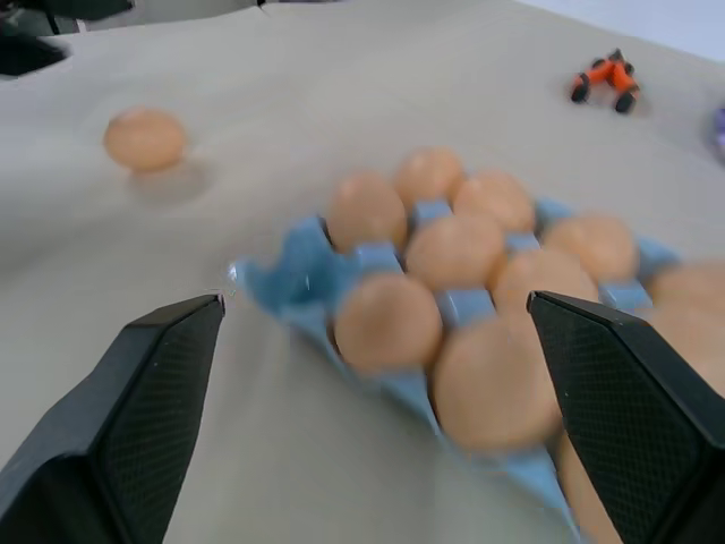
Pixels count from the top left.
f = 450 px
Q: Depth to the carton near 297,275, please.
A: 0.215 metres.
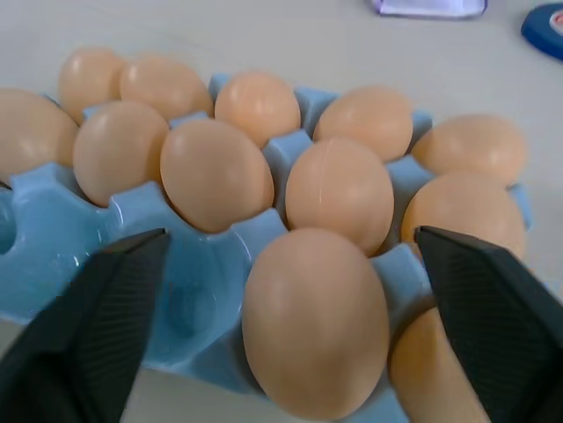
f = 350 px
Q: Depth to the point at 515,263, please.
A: 0.070 metres.
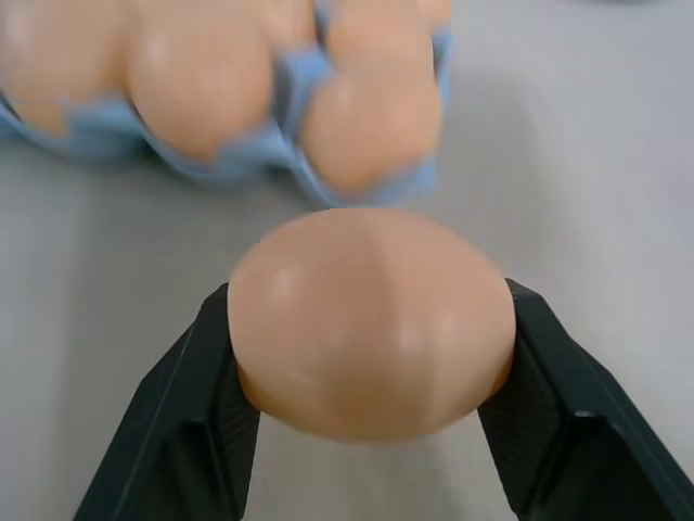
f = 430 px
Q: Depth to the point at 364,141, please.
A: 0.120 metres.
